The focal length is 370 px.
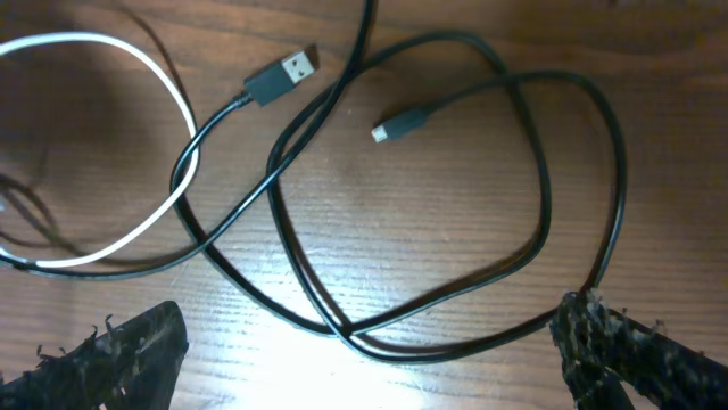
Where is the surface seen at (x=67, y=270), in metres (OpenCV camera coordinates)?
(-0.165, 0.038, 0.206)

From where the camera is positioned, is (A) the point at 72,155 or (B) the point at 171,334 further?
(A) the point at 72,155

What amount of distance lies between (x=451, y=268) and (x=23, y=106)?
24.6 centimetres

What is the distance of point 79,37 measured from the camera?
190mm

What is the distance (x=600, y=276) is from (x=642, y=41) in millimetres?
117

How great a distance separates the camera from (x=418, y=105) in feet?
0.61

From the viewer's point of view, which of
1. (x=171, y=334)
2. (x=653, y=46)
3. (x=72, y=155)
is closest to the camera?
(x=171, y=334)

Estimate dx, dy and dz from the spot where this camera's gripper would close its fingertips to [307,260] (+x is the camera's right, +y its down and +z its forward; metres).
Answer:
(-0.028, -0.005, 0.102)

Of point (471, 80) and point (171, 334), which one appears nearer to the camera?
point (171, 334)

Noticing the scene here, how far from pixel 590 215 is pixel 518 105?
67mm

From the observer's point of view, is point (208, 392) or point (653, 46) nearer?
point (653, 46)

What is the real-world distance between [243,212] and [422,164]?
9.7 cm

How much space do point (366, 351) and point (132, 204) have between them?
0.15m

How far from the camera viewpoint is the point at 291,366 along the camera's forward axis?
0.665ft

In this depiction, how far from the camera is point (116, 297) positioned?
206 millimetres

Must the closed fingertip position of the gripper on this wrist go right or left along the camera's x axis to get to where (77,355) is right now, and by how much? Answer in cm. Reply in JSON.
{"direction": "left", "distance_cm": 5.1}

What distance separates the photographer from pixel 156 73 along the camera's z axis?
0.616ft

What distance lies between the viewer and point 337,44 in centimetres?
18.6

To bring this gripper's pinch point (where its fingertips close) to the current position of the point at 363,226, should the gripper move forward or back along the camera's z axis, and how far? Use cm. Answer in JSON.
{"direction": "forward", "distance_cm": 9.9}

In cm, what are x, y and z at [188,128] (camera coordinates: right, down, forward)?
(-9.1, -4.0, 19.4)

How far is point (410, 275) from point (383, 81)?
0.10m

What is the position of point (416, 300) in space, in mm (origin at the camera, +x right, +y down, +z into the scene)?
(30, 51, 195)

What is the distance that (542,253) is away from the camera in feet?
0.62

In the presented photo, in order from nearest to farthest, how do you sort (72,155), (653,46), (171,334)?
1. (171,334)
2. (653,46)
3. (72,155)

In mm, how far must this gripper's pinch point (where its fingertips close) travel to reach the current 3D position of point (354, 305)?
105

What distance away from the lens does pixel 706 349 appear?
188mm

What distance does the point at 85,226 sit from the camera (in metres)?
0.20
